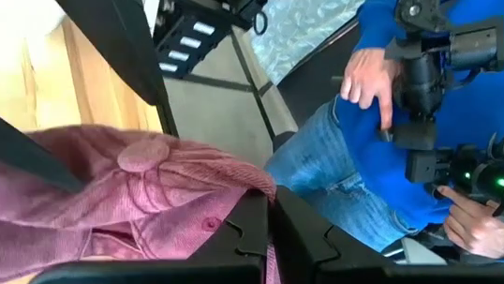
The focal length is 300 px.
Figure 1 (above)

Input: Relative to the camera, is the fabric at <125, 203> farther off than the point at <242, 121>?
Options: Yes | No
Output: No
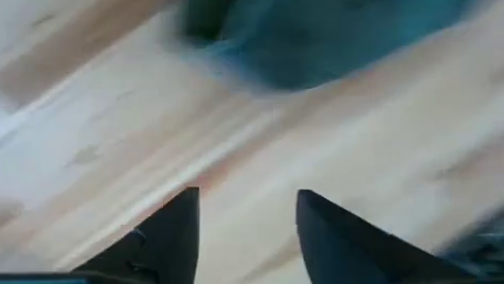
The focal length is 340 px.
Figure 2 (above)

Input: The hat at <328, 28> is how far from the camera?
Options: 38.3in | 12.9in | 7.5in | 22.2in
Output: 7.5in
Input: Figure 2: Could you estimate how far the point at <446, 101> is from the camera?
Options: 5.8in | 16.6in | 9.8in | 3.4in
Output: 9.8in
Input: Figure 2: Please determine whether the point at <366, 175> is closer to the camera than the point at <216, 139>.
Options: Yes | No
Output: No
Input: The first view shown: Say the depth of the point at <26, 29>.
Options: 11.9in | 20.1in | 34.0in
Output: 11.9in
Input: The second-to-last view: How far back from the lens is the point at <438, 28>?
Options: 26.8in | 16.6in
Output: 16.6in
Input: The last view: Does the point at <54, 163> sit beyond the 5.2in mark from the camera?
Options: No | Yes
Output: Yes
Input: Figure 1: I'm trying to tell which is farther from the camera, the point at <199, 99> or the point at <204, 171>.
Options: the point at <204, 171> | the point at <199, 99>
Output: the point at <199, 99>
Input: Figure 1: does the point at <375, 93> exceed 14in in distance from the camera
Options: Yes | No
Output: Yes
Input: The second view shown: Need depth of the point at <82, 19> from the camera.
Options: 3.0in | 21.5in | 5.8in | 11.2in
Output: 5.8in
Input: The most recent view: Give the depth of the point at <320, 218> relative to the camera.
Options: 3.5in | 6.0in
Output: 3.5in
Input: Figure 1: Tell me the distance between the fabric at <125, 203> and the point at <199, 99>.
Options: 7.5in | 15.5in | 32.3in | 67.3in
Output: 67.3in
